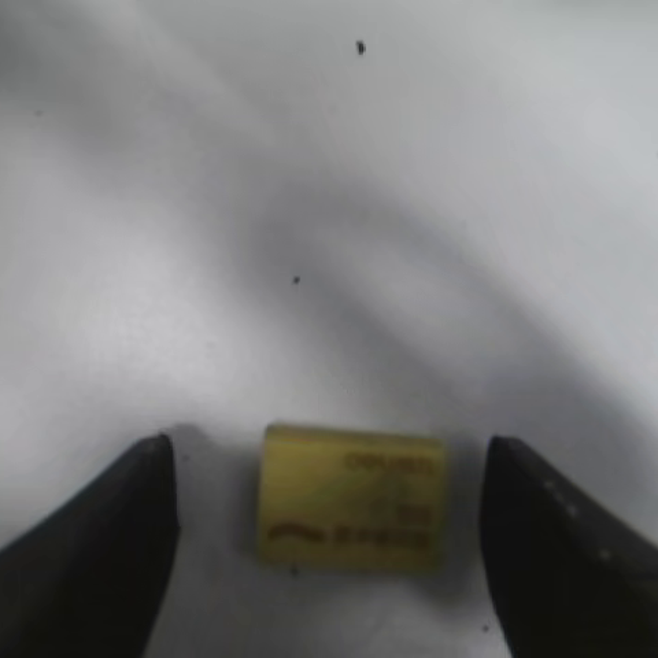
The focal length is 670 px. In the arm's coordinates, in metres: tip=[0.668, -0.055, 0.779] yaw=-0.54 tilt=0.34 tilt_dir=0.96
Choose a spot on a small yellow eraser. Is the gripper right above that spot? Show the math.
Small yellow eraser: pixel (348, 496)
Where the gripper would land: (327, 502)
Gap right in the image ~ 0.004 m
Gap up in the image ~ 0.001 m
Image right, in the arm's axes = (cos(yaw), sin(yaw)) = (cos(-0.54), sin(-0.54)) = (0.858, -0.514)
Image up, in the arm's axes = (-sin(yaw), cos(yaw)) = (0.514, 0.858)
Move = gap right * image right + gap up * image up = 0.004 * (0.858, -0.514) + 0.001 * (0.514, 0.858) = (0.004, -0.001) m
Target = tip + move = (0.668, -0.055) + (0.004, -0.001) = (0.672, -0.056) m
Length of the move = sqrt(0.004**2 + (-0.001)**2) = 0.004 m
Lined up (within 0.02 m)? 0.004 < 0.02, so yes
